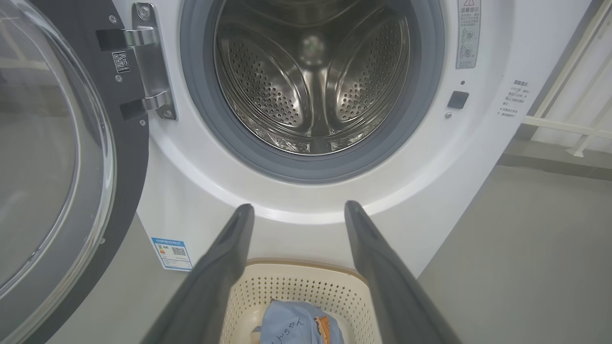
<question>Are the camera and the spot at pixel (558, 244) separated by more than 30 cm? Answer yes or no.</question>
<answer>yes</answer>
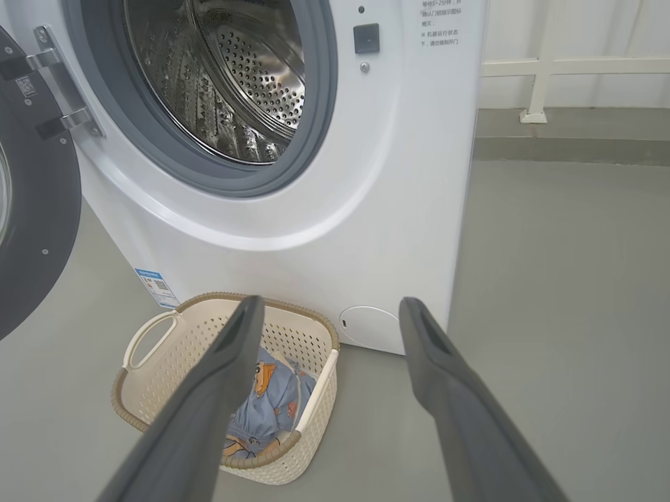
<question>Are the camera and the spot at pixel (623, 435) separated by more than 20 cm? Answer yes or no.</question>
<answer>yes</answer>
